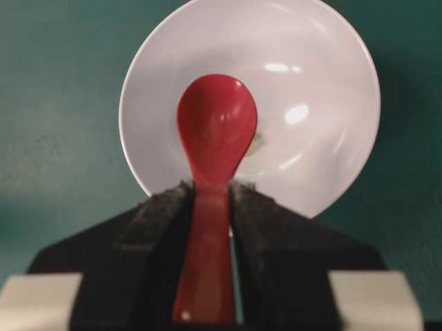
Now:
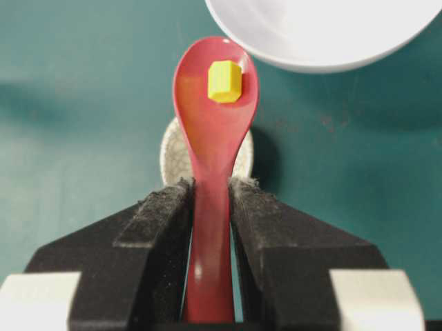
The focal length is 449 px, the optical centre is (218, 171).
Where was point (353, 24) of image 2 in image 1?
[280, 146]
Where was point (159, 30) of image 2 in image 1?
[89, 136]
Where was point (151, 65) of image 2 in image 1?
[82, 175]
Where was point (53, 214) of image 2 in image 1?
out of view
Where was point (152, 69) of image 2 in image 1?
[84, 179]
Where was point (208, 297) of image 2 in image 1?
moved
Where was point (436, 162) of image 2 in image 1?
hidden
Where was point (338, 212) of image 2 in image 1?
out of view
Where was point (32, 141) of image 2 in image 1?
out of view
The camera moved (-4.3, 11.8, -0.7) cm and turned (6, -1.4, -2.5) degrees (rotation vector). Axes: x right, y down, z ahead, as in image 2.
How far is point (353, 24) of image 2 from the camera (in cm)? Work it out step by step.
In image 1: (280, 146)
Lens distortion: small
Corrected for the turn = (280, 146) rotated by (-6, 1.4, 2.5) degrees = (291, 196)
Parallax in y = 196 − 24 = 172 px
Pixels from centre = 196 − 171 = 25 px
Depth = (focal length × move down − pixels from centre × move ahead) / parallax = (449 × 11.8 − 25 × (-0.7)) / 172 = (5298.2 − (-17.5)) / 172 = 5315.7 / 172 = 30.9 cm
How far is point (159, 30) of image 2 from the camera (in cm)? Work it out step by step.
In image 1: (89, 136)
Lens distortion: small
Corrected for the turn = (89, 136) rotated by (-6, 1.4, 2.5) degrees = (102, 178)
Parallax in y = 178 − 30 = 148 px
Pixels from centre = 178 − 171 = 7 px
Depth = (focal length × move down − pixels from centre × move ahead) / parallax = (449 × 11.8 − 7 × (-0.7)) / 148 = (5298.2 − (-4.9)) / 148 = 5303.1 / 148 = 35.8 cm
